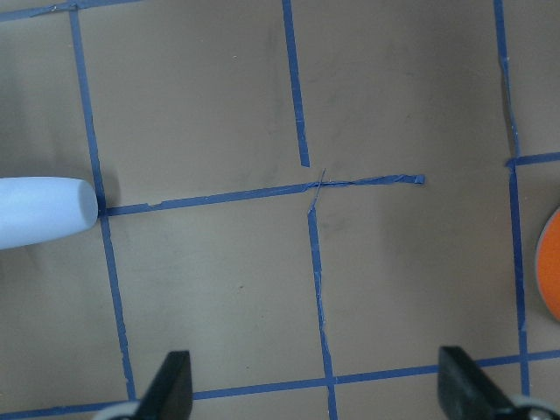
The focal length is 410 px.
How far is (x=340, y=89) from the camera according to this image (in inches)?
18.32

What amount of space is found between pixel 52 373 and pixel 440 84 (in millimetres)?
580

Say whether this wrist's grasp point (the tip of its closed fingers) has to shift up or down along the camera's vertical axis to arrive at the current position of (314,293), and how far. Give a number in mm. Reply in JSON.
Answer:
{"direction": "down", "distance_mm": 41}

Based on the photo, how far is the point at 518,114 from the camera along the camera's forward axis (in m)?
0.466

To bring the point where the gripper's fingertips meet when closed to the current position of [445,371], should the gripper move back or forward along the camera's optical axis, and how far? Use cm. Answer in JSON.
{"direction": "back", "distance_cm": 2.2}

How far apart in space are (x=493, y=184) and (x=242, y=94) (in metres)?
0.310

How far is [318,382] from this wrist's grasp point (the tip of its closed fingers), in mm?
373

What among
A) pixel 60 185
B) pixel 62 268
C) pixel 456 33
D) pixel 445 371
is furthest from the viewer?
pixel 62 268

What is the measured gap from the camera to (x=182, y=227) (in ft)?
1.583

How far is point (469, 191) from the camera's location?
1.558 ft

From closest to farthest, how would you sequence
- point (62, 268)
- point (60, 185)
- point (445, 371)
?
point (445, 371) → point (60, 185) → point (62, 268)

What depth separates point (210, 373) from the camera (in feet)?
1.637

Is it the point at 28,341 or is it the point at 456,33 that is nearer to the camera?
the point at 456,33

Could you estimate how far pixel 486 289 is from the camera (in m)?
0.486

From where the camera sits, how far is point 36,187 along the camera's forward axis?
1.365 ft

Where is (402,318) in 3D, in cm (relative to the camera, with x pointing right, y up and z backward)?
(14.7, -12.9, -49.0)

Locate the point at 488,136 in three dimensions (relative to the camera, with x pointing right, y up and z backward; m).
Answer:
(0.240, 0.087, -0.469)

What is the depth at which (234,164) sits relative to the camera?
0.475m

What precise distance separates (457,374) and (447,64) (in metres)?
0.420

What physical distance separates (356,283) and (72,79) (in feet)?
1.341

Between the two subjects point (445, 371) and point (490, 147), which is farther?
point (490, 147)

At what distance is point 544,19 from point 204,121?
1.322 ft

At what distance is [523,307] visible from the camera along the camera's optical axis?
487 millimetres

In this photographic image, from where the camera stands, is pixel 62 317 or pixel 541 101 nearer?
pixel 541 101

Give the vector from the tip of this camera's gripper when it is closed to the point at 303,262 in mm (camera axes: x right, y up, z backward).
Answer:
(14, -3, -325)

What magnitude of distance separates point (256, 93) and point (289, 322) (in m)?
0.274

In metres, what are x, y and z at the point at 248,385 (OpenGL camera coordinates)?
(-0.041, -0.214, -0.500)
